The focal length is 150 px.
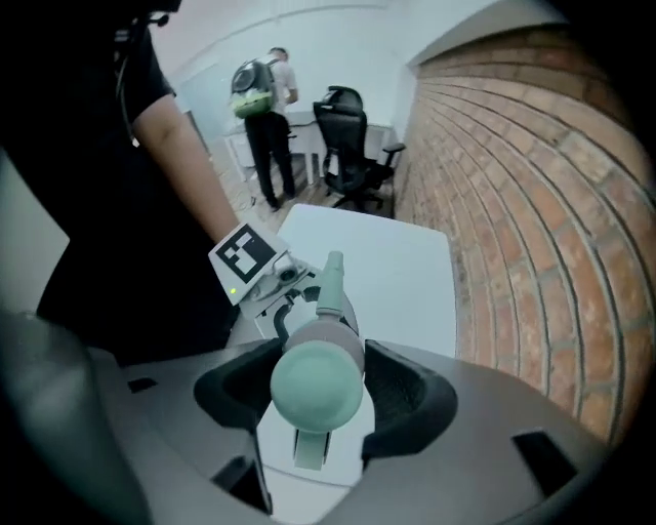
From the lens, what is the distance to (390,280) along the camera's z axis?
417mm

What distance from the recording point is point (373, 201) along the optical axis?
1.58 metres

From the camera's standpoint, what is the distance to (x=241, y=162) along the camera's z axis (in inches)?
85.02

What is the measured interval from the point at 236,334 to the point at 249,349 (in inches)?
14.53

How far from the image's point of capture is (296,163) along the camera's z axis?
2.19m

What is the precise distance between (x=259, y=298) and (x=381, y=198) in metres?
1.91

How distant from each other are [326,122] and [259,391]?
133.2 centimetres

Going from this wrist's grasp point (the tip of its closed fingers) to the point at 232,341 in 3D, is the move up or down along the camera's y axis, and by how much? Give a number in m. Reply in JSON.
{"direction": "down", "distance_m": 0.142}

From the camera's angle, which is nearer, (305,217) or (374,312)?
(374,312)

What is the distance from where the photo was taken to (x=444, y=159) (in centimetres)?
53.0

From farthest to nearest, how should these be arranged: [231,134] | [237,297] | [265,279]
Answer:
1. [231,134]
2. [265,279]
3. [237,297]

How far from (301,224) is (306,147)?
1.53 meters

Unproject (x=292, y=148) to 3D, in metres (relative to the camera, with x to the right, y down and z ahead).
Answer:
(-0.533, -1.987, 2.203)

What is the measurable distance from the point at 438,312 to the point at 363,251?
0.917 feet

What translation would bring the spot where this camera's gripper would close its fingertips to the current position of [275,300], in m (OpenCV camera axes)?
(-0.053, -0.011, 0.076)

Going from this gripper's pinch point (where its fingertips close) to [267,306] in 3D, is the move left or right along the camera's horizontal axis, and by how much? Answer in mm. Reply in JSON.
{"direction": "left", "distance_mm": 62}

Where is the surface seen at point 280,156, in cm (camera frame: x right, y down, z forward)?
(-42.2, -105.7, 127.3)

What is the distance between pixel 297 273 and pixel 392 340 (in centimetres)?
30.4

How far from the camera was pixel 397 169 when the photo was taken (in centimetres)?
163.4

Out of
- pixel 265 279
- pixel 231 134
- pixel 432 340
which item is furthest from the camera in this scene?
pixel 231 134

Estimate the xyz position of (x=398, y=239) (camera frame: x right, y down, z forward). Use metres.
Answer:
(0.246, -0.090, 0.483)

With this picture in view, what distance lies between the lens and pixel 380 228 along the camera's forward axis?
51.0 centimetres

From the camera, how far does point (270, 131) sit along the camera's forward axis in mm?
1049

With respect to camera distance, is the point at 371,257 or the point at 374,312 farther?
the point at 371,257

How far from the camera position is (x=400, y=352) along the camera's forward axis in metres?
0.07

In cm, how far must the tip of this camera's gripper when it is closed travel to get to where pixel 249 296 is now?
10.7
